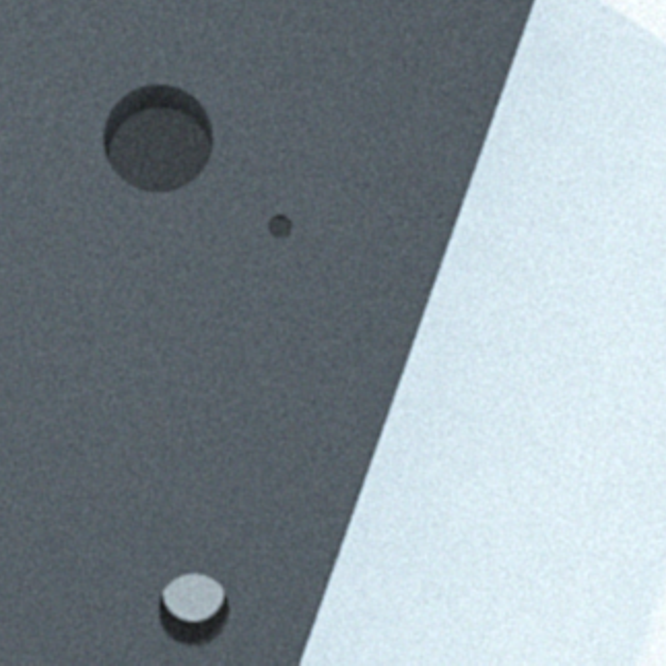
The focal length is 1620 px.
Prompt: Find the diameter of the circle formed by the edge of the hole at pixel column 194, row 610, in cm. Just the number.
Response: 1.3

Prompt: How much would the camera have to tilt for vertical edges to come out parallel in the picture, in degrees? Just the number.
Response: 83

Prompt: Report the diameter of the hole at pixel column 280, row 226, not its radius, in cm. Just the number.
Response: 0.5

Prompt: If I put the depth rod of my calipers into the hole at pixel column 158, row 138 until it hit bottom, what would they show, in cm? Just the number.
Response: 2.2

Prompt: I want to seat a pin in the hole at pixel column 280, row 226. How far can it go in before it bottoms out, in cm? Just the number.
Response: 0.5

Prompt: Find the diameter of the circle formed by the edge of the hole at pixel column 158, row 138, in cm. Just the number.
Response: 2.2

